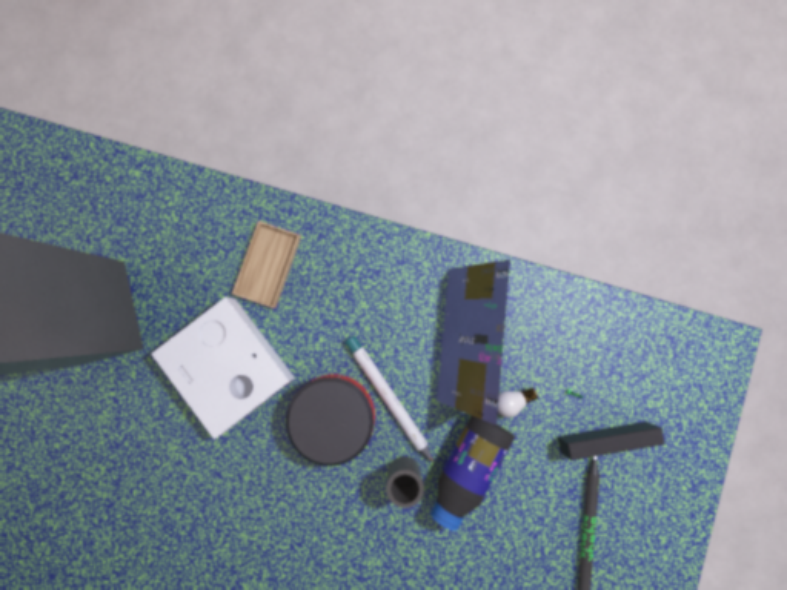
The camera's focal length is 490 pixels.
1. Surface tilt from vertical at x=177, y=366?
Around 83 degrees.
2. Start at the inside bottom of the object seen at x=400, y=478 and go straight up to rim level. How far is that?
Around 4.5cm.
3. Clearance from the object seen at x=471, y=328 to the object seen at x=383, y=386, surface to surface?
Around 3.2cm.
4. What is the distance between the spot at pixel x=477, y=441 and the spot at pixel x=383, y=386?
Around 10.5cm.
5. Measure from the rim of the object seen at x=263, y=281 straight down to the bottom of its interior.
Around 0.8cm.
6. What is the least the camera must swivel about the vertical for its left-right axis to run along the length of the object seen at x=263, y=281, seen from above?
Around 71 degrees.
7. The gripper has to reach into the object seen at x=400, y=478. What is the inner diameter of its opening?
Around 2.6cm.
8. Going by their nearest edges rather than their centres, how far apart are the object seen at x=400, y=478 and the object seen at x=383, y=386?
Around 1.0cm.
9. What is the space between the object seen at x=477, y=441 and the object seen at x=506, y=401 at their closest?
Around 1.0cm.
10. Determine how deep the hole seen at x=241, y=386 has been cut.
Around 2.1cm.
